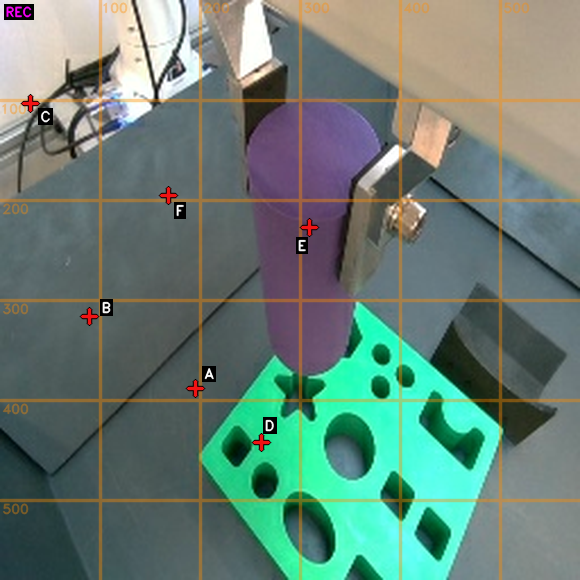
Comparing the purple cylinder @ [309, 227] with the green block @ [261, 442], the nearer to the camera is the purple cylinder.
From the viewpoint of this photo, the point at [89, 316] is 38.1 centimetres away.
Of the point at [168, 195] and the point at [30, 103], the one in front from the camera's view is the point at [168, 195].
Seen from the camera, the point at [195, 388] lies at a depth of 44.2 centimetres.
